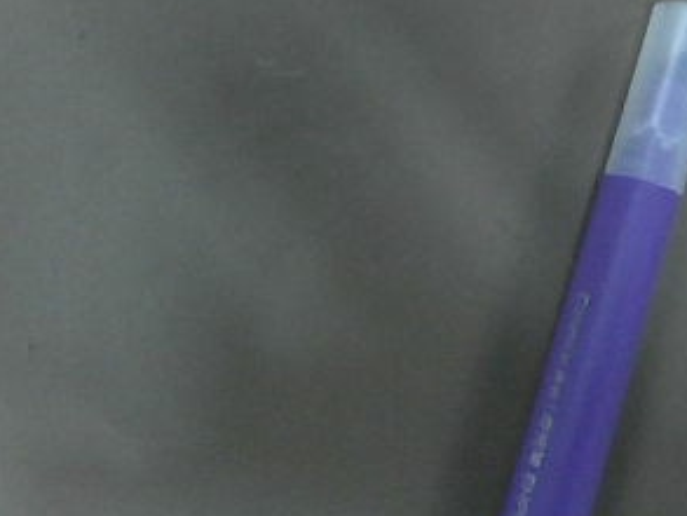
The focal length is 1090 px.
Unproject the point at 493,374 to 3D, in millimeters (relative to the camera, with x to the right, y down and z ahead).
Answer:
(29, 22, 207)

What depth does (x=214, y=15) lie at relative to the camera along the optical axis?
0.20 meters

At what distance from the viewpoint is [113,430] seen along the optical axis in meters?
0.20

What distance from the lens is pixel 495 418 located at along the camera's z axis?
207 millimetres

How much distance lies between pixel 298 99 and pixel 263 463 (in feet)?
0.22

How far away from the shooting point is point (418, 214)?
206 millimetres

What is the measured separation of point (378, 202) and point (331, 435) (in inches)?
1.74

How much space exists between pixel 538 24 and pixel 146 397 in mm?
102

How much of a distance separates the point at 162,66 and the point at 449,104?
5.4cm

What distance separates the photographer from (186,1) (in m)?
0.20

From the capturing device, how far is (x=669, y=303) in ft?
0.69

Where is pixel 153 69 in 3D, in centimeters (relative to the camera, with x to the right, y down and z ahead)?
(-3.5, -3.5, 20.4)

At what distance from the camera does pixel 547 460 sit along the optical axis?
0.660 feet

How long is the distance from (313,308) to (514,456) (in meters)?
0.05

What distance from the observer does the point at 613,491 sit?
20.8cm

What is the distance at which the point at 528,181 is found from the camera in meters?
0.21

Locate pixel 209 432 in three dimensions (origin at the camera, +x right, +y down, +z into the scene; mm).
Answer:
(-24, 32, 205)

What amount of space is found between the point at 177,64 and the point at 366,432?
0.253 ft
